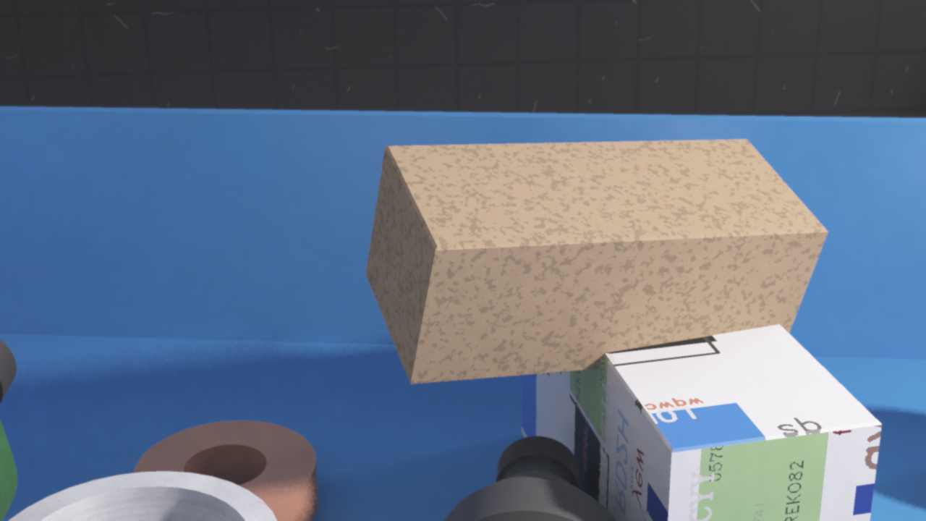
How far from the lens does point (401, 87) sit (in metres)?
1.025

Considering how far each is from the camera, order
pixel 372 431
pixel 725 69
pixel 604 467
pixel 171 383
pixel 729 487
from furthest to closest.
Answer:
pixel 725 69 → pixel 171 383 → pixel 372 431 → pixel 604 467 → pixel 729 487

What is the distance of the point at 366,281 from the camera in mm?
652

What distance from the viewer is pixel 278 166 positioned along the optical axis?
2.075 feet

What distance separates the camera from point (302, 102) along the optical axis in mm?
1025

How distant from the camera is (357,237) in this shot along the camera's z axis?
0.643 meters

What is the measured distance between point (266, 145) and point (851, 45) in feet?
1.875

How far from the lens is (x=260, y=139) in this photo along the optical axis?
62.8 centimetres

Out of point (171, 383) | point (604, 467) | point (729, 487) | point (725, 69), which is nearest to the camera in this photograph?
point (729, 487)

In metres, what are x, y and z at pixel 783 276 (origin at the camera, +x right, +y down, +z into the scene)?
(0.109, 0.005, 0.459)

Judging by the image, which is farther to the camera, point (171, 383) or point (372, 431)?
point (171, 383)

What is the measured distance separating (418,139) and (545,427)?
0.511ft

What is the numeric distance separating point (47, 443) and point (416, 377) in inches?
8.81

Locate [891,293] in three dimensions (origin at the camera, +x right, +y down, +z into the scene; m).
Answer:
(0.200, 0.015, 0.630)

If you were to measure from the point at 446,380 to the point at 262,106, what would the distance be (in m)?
0.623

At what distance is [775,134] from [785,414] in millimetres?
221

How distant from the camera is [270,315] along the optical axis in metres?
0.664

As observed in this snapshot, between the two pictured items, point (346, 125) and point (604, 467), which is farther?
point (346, 125)

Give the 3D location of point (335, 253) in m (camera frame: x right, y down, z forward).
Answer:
(-0.061, -0.003, 0.648)

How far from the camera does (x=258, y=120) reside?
0.625m

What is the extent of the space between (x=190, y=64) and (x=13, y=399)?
44.3 cm

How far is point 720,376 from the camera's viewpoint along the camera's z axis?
1.438ft
